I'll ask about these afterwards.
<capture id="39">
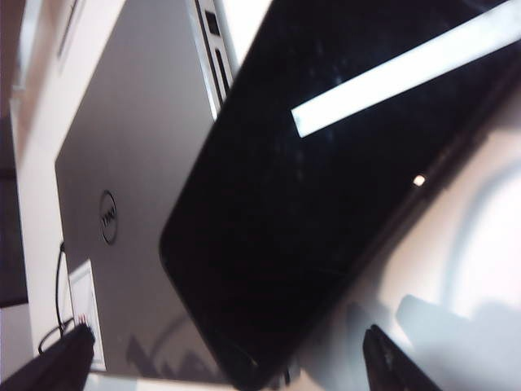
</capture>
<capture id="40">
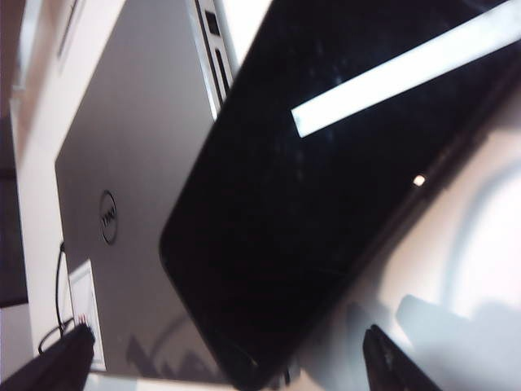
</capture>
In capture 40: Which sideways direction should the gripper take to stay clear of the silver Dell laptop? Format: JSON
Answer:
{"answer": "right"}
